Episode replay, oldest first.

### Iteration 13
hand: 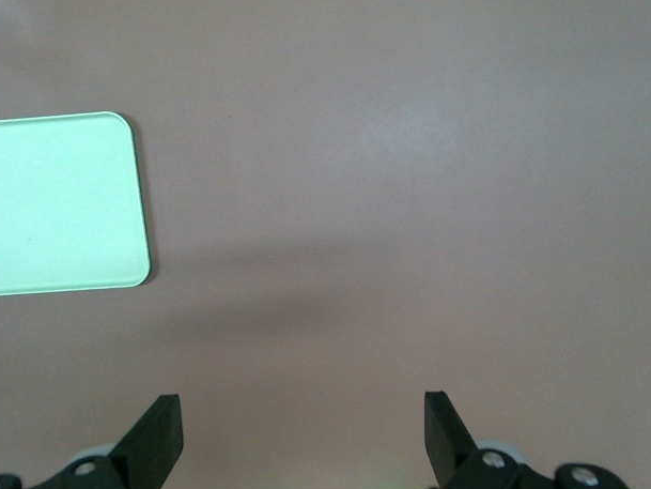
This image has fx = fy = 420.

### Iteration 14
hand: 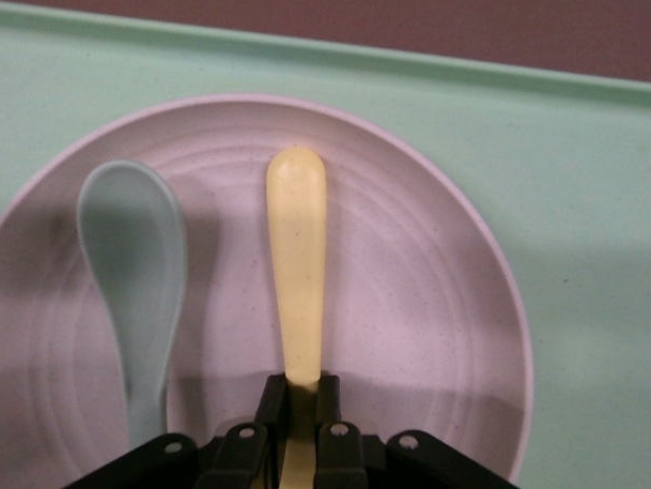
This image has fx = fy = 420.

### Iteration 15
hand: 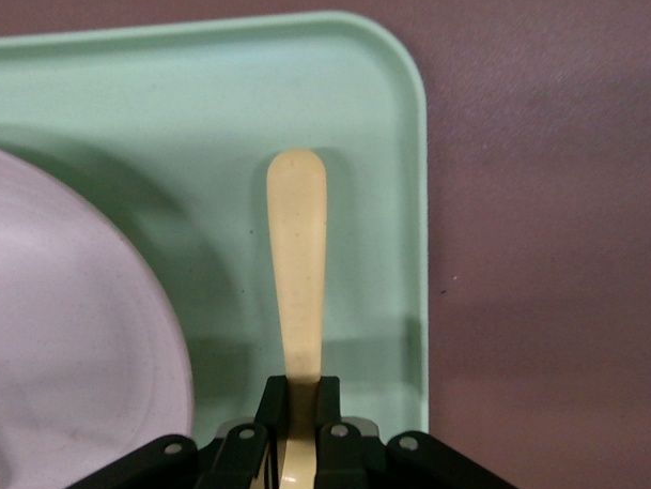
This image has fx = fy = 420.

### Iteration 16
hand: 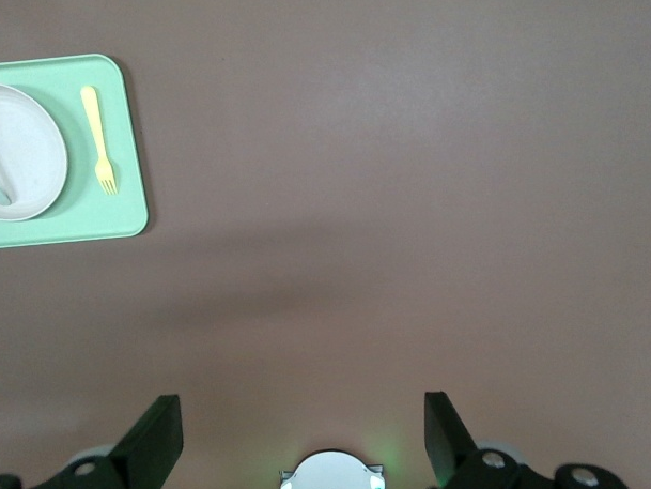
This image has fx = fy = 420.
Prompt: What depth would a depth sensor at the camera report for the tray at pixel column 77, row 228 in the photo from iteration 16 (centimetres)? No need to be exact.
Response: 65

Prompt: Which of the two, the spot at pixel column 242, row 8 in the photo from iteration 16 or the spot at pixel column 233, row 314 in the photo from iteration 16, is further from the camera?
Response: spot at pixel column 233, row 314 in the photo from iteration 16

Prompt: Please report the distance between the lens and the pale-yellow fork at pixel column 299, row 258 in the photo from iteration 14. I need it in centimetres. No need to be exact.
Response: 15

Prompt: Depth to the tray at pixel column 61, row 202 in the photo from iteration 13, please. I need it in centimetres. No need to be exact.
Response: 64

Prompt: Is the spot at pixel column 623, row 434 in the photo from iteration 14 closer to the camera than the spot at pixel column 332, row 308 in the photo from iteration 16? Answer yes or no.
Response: Yes.

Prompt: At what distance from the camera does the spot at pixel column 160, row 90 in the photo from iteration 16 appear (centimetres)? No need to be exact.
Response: 61

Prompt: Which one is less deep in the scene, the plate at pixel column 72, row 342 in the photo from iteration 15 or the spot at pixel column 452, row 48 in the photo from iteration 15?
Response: spot at pixel column 452, row 48 in the photo from iteration 15

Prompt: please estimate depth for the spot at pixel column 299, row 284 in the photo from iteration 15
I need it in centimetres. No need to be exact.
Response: 14

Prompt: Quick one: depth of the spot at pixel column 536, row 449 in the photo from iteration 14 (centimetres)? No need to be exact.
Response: 16

